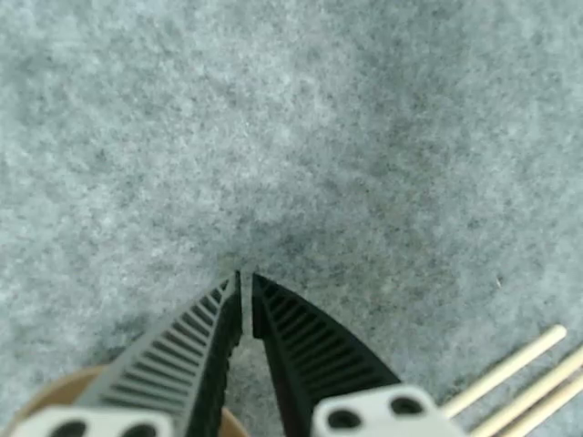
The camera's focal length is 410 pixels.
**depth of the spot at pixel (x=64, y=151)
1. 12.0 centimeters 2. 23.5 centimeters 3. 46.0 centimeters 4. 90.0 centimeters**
1.

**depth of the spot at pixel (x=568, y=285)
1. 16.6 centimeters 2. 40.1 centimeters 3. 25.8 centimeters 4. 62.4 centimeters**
1.

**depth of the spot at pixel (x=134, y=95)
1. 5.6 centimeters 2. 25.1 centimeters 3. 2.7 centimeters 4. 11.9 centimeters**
4.

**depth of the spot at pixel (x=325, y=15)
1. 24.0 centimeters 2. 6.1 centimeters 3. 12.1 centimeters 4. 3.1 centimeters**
3.

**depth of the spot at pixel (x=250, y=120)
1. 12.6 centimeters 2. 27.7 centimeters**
1.

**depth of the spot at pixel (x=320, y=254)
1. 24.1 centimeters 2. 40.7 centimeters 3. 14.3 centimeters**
3.

